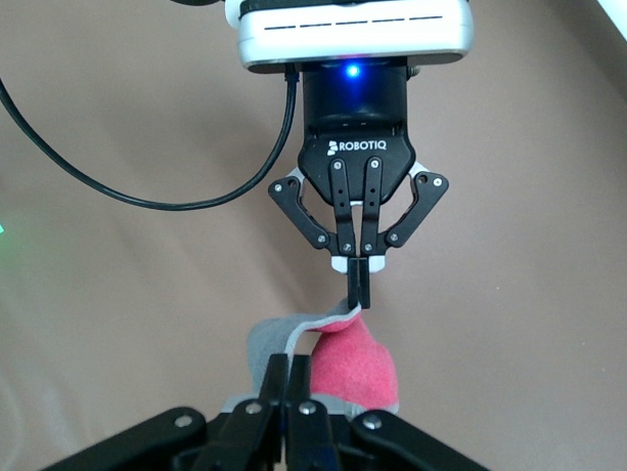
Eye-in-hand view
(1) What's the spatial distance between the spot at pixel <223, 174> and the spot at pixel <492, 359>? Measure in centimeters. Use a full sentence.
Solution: The segment joining the spot at pixel <223, 174> and the spot at pixel <492, 359> has a length of 45.7 centimetres.
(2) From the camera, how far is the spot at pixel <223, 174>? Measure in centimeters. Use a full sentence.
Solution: The estimated depth of the spot at pixel <223, 174> from the camera is 58.5 centimetres.
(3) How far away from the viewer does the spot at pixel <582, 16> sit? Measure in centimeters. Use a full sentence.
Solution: The depth at the spot at pixel <582, 16> is 57.2 centimetres.
